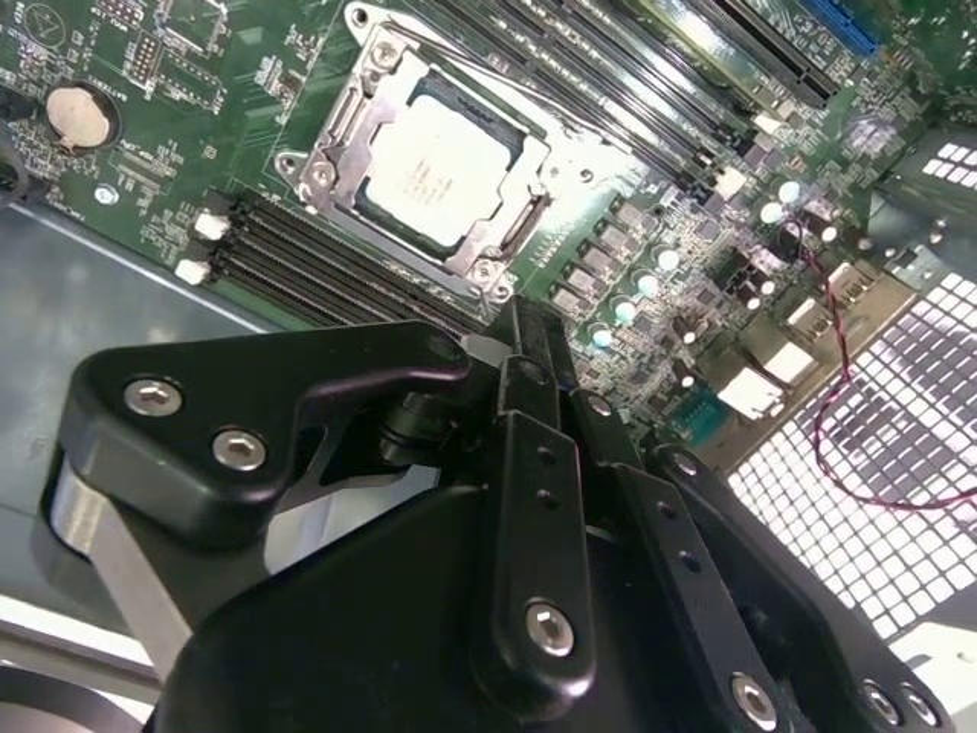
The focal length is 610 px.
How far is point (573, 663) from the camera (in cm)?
6.1
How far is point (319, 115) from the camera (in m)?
0.216
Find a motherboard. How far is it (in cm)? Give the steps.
Position in the image: (646, 167)
Endpoints: (81, 222), (867, 222)
Apparent size = 867 − 81 = 786 px
Actual size ≈ 31.0 cm
Depth = focal length × actual size / apparent size = 610 × 31.0 / 786 = 24.1 cm
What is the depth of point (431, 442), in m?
0.112
